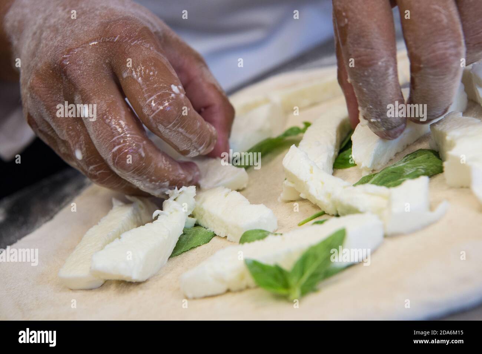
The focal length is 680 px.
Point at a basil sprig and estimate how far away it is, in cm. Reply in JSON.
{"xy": [300, 270], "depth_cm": 24.8}
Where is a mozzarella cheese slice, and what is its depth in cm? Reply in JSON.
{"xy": [276, 252], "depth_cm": 25.6}
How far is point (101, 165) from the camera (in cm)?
33.4
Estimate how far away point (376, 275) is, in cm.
24.7
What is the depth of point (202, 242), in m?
0.309
